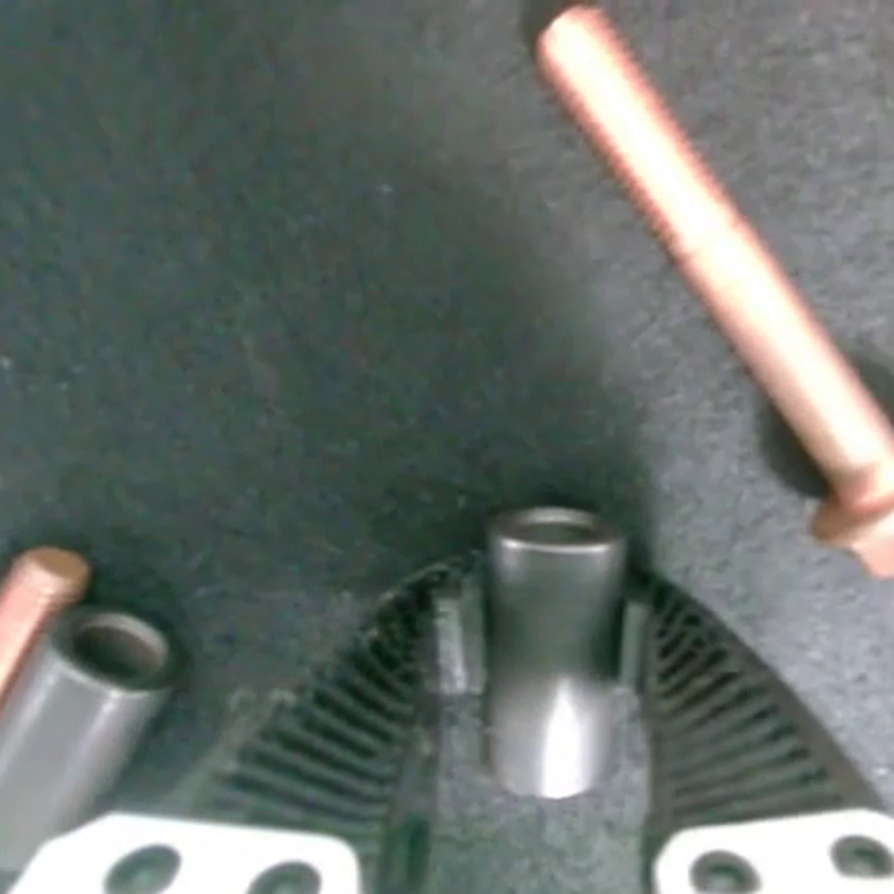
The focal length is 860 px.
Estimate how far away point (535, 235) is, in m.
0.112
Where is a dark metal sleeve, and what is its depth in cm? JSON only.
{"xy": [556, 659], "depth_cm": 11.5}
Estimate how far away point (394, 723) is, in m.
0.095
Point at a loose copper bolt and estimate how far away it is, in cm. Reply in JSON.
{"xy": [738, 287], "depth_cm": 10.6}
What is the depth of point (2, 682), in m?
0.126
